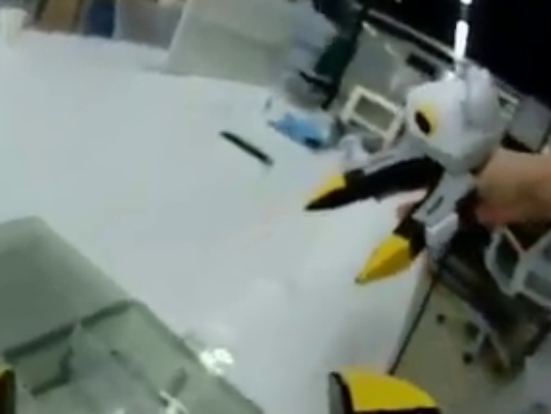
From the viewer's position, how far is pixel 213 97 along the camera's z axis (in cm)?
107.3

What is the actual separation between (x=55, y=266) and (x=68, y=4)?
4.325 m

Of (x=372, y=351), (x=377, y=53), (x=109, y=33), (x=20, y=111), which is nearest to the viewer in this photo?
(x=372, y=351)

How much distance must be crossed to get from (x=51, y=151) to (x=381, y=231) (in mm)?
583

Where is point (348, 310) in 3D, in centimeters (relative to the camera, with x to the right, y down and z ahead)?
(8.9, 11.8, 46.6)

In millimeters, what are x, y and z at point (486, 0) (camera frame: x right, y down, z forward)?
(2707, -2345, 4033)

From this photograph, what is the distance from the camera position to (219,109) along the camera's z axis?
3.220 ft

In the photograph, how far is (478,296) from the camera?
111.36 inches

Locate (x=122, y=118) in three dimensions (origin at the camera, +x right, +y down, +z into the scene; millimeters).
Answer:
(-253, -150, 649)

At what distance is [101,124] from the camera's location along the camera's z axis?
0.585 m

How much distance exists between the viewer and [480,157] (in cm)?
32.5

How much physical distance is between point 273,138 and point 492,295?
2.598 m

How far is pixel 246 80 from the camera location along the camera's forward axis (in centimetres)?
157.7

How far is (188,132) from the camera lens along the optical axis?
72.8 cm

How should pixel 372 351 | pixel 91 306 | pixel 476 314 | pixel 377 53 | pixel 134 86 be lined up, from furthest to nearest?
pixel 377 53 → pixel 476 314 → pixel 134 86 → pixel 372 351 → pixel 91 306

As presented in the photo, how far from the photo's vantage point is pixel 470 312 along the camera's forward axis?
2804mm

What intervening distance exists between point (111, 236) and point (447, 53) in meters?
5.508

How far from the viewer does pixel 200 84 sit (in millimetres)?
1178

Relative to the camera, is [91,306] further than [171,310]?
No

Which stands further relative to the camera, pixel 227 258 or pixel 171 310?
pixel 227 258

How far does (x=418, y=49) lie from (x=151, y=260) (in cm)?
543.9

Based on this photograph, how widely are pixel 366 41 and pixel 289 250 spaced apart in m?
5.206

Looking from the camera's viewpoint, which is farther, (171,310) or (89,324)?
(171,310)
